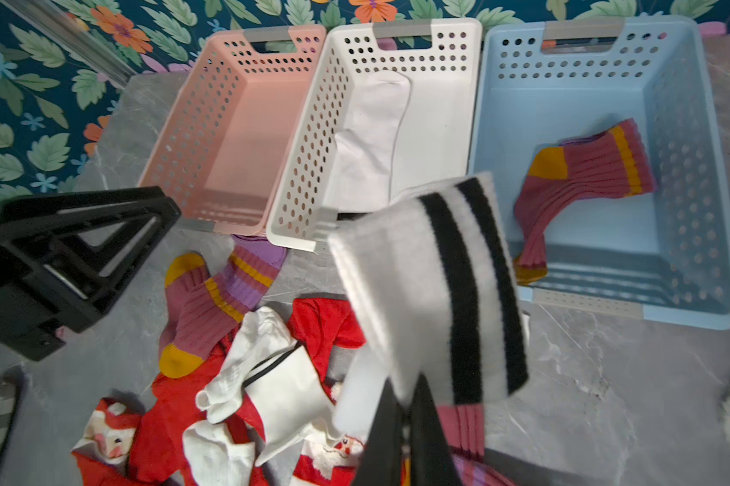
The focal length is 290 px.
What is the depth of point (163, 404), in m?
0.346
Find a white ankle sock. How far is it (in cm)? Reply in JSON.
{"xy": [360, 173], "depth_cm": 40.8}
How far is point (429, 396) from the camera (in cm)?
8.1
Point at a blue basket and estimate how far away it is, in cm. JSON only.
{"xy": [641, 253], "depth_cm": 31.1}
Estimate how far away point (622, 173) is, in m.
0.320
